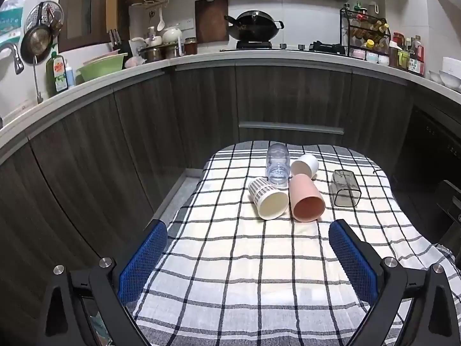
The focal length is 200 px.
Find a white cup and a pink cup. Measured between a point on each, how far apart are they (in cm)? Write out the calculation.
White cup: at (272, 201), depth ≈ 41.9 cm
Pink cup: at (307, 204), depth ≈ 42.7 cm
Offset in the image plane ≈ 8.4 cm
Depth offset = 42.7 - 41.9 = 0.8 cm
Distance = √(offset in the image plane² + depth offset²) = √(8.4² + 0.8²) = 8.4 cm
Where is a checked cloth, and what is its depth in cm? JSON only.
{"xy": [238, 286], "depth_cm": 29.1}
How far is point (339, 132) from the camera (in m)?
1.002
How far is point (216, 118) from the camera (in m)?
1.083
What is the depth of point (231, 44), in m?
1.314
